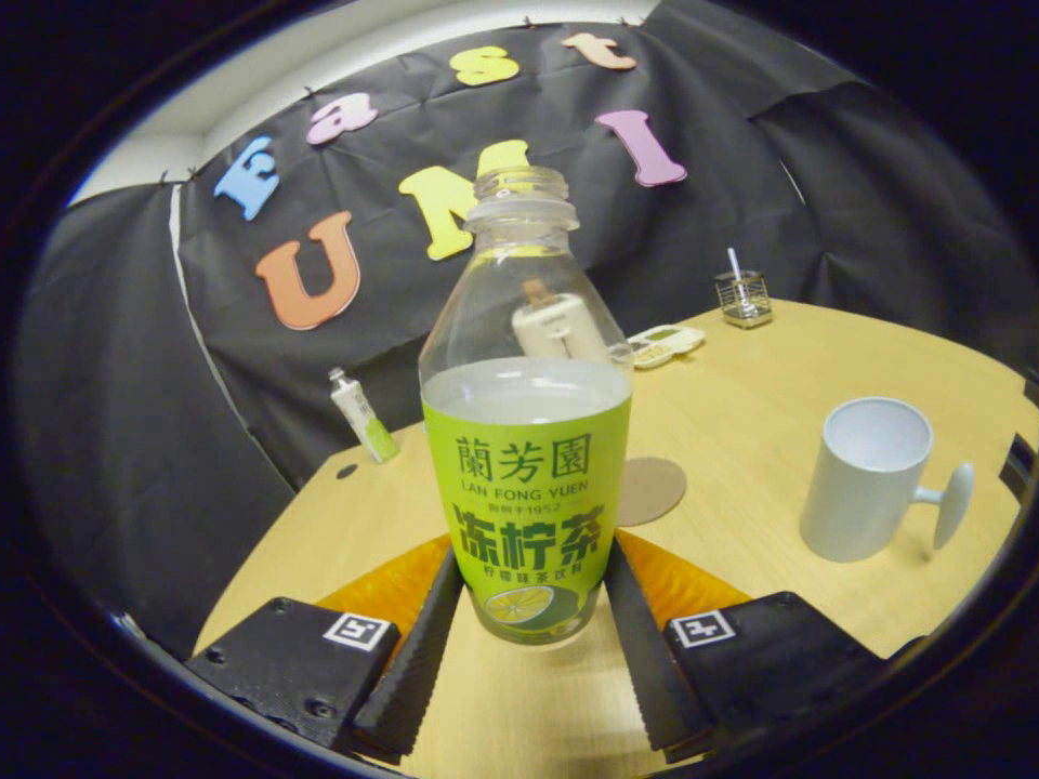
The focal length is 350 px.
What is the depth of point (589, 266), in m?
0.733
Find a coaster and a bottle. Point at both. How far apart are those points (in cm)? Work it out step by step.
Coaster: at (653, 477), depth ~ 31.3 cm
Bottle: at (528, 353), depth ~ 8.4 cm
Difference in the image plane ~ 15.3 cm
Depth difference = 31.3 - 8.4 = 22.9 cm
Distance = sqrt(difference in the image plane**2 + depth difference**2) = sqrt(15.3**2 + 22.9**2) = 27.5 cm
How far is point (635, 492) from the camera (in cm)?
30.3
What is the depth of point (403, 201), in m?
0.669
